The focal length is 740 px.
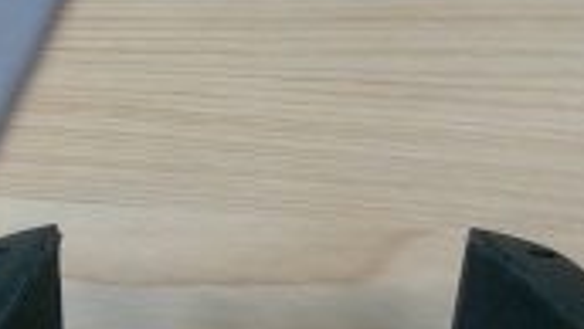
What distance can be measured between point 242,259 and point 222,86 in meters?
0.049

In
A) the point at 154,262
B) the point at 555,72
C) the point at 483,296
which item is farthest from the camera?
the point at 555,72

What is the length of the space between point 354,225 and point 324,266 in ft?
0.038

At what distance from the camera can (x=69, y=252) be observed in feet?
0.477

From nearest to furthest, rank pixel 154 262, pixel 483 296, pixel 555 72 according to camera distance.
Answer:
pixel 483 296 → pixel 154 262 → pixel 555 72

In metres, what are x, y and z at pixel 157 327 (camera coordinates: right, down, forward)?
(-0.025, 0.031, 0.135)

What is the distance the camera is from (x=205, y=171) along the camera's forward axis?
0.160 metres

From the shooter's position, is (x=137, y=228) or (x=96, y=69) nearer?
(x=137, y=228)

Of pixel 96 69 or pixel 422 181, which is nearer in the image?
pixel 422 181

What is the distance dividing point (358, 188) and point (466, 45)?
0.167ft

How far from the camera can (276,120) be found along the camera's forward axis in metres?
0.169

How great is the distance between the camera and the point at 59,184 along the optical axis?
0.157 metres

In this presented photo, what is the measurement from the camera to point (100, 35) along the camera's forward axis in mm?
188

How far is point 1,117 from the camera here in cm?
17.0

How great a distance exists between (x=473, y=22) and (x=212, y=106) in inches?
2.65

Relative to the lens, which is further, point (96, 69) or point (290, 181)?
point (96, 69)

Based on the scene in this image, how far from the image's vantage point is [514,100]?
0.174 m

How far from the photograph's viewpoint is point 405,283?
14.2 centimetres

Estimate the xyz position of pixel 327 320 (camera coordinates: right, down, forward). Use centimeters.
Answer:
(0.6, 2.9, 13.6)

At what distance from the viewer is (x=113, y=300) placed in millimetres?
138

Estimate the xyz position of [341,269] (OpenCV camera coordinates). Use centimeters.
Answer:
(0.9, 2.1, 14.4)

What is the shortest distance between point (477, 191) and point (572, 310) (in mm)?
83

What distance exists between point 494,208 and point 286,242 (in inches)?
1.65
